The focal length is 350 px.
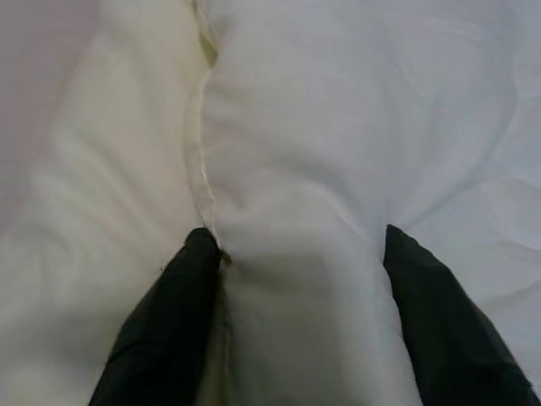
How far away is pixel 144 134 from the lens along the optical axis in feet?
0.399

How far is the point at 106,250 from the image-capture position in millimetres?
98

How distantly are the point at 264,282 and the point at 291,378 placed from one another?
20 mm

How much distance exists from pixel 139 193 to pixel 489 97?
0.132m

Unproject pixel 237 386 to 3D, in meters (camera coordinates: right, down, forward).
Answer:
(-0.009, 0.042, 0.080)

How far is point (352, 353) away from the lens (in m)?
0.063

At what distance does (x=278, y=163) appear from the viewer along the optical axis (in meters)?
0.085

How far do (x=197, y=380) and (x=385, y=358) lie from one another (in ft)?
0.123

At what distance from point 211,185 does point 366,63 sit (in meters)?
0.060

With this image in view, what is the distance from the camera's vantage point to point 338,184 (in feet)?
0.273

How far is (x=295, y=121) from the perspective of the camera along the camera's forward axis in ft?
0.288

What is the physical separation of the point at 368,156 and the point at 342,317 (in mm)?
45

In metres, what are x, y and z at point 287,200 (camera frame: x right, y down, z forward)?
(0.003, -0.001, 0.080)

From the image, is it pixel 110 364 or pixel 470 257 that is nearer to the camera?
pixel 110 364

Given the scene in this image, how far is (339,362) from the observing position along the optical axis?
0.063 meters

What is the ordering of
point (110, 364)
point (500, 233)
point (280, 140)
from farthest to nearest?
1. point (500, 233)
2. point (280, 140)
3. point (110, 364)

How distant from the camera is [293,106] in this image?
8.9 centimetres

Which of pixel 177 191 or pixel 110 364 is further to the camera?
pixel 177 191

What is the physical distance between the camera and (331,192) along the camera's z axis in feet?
0.267

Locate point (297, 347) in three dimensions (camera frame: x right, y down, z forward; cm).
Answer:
(0.5, 2.9, 6.9)

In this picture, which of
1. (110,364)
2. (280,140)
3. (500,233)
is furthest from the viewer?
(500,233)
